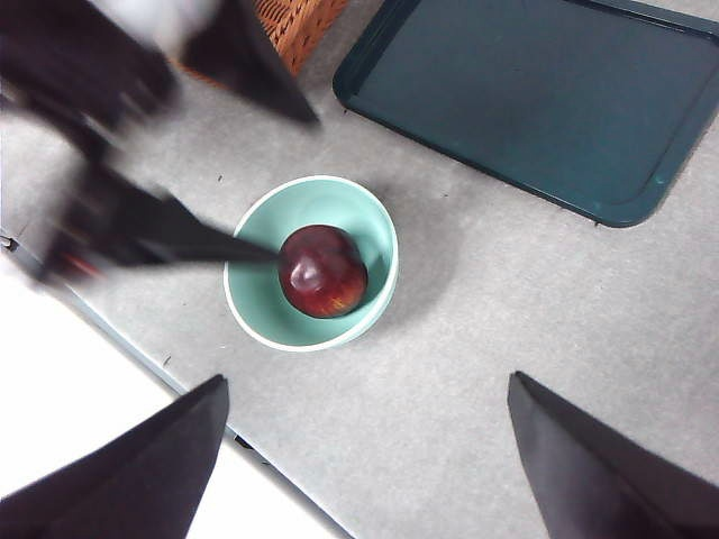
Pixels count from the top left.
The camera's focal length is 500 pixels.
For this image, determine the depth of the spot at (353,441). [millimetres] Approximately 339mm.
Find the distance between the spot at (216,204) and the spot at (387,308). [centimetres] About 18.0cm apart.
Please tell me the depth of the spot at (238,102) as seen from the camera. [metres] I'd say 0.460m.
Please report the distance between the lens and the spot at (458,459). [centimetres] The depth is 31.7cm.
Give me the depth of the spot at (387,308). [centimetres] 36.1cm, roughly.
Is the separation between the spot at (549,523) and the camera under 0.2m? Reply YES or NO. YES
